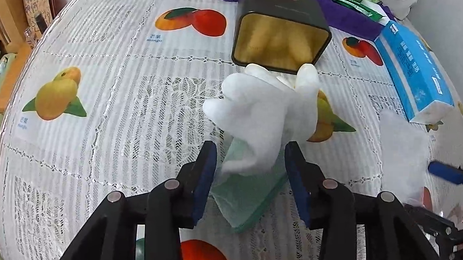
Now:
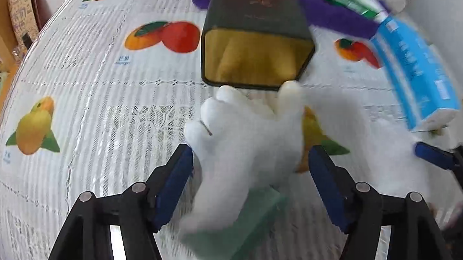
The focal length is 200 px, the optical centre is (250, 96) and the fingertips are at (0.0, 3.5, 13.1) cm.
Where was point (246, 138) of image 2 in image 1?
[269, 108]
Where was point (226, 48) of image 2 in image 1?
[257, 32]
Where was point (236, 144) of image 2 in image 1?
[261, 112]
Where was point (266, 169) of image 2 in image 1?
[285, 137]
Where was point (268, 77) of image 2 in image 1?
[287, 62]
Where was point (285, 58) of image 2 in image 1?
[303, 45]
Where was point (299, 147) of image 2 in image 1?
[313, 121]
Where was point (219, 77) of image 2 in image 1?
[245, 58]
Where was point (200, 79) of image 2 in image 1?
[229, 58]
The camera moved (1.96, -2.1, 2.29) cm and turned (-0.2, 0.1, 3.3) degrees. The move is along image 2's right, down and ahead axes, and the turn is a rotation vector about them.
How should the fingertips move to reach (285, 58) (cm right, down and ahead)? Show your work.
In image 1: (303, 45)
Lens distortion: too large to triangulate
Depth by eye ≈ 14.2 cm
Right of the camera = (x − centre x) × depth / focal length = (285 − 250) × 14.2 / 200 = 2.5 cm
Down from the camera = (y − centre y) × depth / focal length = (58 − 96) × 14.2 / 200 = -2.7 cm
From the fingertips = (right, down, depth) − fingertips = (2.5, -2.7, 14.2) − (0.0, 3.5, 13.1) = (2.5, -6.2, 1.1) cm
Between the fingers? no
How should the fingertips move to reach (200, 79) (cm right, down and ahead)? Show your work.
In image 1: (229, 58)
Lens distortion: small
With the camera's turn undone = (229, 58) rotated by (0.2, -0.1, -3.3) degrees = (226, 59)
Shift in x = 226 − 200 = 26 px
Pixels from centre = 226 − 250 = -24 px
Depth = (focal length × move right − pixels from centre × move ahead) / shift = (200 × 1.96 − (-24) × 2.29) / 26 = (392 − (-54.96)) / 26 = 446.96 / 26 = 17.2 cm
Right of the camera = (x − centre x) × depth / focal length = (200 − 250) × 17.2 / 200 = -4.3 cm
Down from the camera = (y − centre y) × depth / focal length = (79 − 96) × 17.2 / 200 = -1.5 cm
From the fingertips = (right, down, depth) − fingertips = (-4.3, -1.5, 17.2) − (0.0, 3.5, 13.1) = (-4.3, -5.0, 4.1) cm
Between the fingers? no
